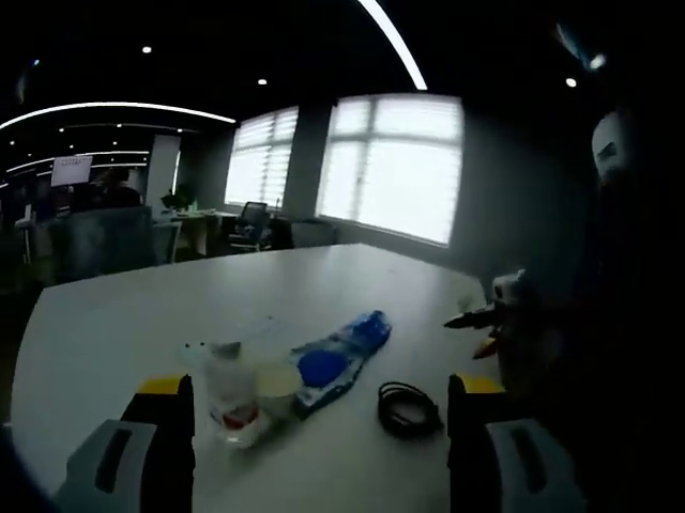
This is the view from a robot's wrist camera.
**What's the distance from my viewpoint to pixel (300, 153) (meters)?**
2.923 meters.

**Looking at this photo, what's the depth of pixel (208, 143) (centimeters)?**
431.4 centimeters.

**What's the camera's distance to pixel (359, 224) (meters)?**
2.586 meters.

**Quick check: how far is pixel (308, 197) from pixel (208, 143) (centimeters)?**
373.2 centimeters.

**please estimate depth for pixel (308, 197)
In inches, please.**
116.0 inches.

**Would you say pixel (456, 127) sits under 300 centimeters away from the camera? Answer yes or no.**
Yes.

